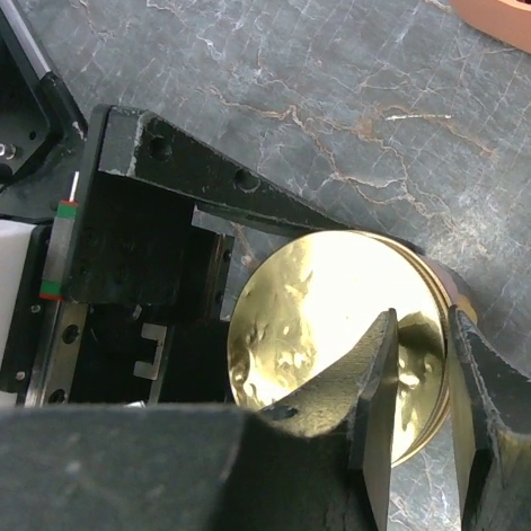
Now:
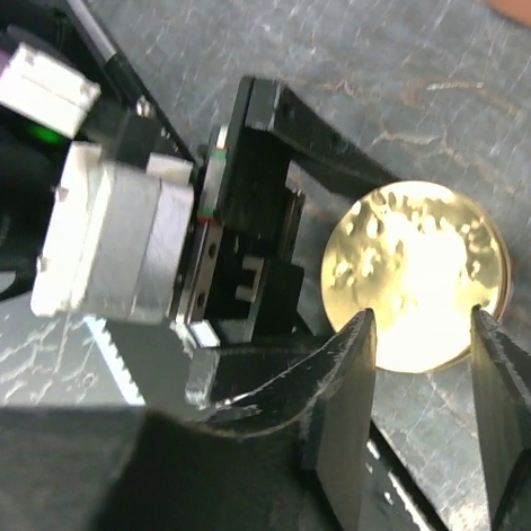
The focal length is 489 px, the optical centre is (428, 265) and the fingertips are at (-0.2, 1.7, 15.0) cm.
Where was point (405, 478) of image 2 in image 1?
out of view
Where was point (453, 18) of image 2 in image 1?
[419, 33]
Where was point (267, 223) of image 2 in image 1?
[162, 286]
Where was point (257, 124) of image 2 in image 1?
[114, 168]
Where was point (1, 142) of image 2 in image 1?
out of view
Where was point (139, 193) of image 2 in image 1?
out of view
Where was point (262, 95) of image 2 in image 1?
[119, 131]
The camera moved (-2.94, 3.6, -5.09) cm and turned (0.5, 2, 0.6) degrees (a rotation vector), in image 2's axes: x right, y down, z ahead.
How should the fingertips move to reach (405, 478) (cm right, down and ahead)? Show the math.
In image 1: out of view, so can't triangulate
Estimated depth ~ 26.7 cm
Right of the camera = (x - centre x) * depth / focal length = (405 - 428) * 26.7 / 489 = -1.3 cm
Down from the camera = (y - centre y) * depth / focal length = (478 - 265) * 26.7 / 489 = 11.6 cm
Offset = (right, down, depth) - fingertips = (-1.3, 11.6, 26.7) - (-0.2, 1.7, 15.0) = (-1.1, 9.9, 11.7) cm
Is that point where the fingertips would close? no
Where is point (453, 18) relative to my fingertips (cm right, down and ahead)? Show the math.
In image 1: (419, 33)
Lens distortion: small
With the camera's turn undone = (419, 33) rotated by (-0.5, -2, -0.6) degrees = (400, 38)
Shift in x = 400 - 453 = -53 px
Pixels from centre = 400 - 428 = -28 px
Depth = (focal length * move right - pixels from centre * move ahead) / shift = (489 * (-2.94) - (-28) * (-5.09)) / (-53) = (-1437.66 - 142.52) / (-53) = -1580.18 / (-53) = 29.8 cm
Right of the camera ~ 1.6 cm
Down from the camera ~ -15.2 cm
Offset = (right, down, depth) - fingertips = (1.6, -15.2, 29.8) - (-0.2, 1.7, 15.0) = (1.8, -16.9, 14.8) cm
Is that point where the fingertips would close? no
